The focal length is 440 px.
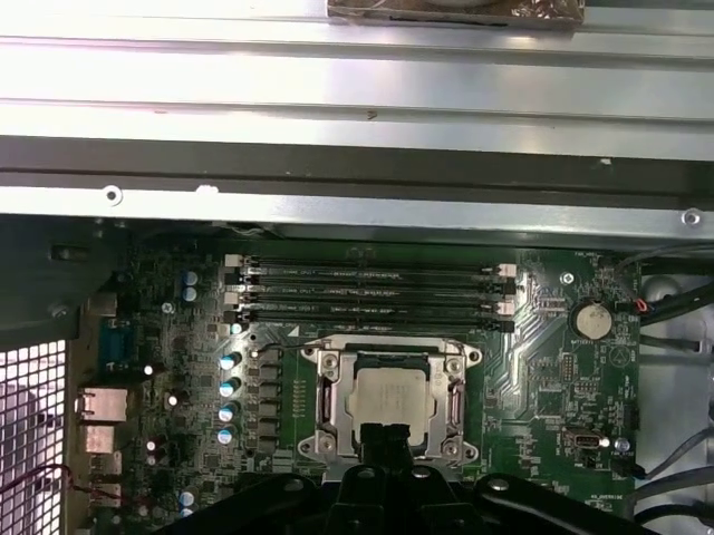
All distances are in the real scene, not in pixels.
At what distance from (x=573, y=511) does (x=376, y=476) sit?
44 mm

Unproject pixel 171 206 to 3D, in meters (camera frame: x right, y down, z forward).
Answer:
(-0.044, -0.016, 0.105)

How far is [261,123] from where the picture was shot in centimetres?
28.1

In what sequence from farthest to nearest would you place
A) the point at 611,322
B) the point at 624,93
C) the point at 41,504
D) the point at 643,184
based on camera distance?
the point at 624,93, the point at 611,322, the point at 41,504, the point at 643,184

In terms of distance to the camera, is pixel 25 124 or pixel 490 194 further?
pixel 25 124

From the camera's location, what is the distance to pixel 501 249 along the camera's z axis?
0.252m

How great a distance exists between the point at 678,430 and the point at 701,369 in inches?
1.56

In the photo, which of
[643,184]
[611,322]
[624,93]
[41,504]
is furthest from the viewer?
[624,93]

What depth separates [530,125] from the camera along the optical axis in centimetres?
28.1

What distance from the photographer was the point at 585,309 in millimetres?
247

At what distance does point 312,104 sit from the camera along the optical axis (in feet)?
0.919

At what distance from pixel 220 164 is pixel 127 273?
0.589ft

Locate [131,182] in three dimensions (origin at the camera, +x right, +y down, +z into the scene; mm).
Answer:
(-53, -22, 105)

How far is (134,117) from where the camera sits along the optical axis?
28.0cm

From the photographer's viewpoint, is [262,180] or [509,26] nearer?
[262,180]

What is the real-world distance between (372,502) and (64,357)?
0.624 feet

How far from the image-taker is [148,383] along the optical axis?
0.814 feet

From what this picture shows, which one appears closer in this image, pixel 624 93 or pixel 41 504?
pixel 41 504

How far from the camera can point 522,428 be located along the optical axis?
25.2 cm

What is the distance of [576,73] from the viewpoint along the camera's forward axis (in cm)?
27.9

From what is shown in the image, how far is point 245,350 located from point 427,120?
0.592 ft

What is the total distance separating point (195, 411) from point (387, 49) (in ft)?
0.819

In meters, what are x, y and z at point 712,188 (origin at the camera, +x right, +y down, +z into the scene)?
(0.085, -0.020, 0.103)
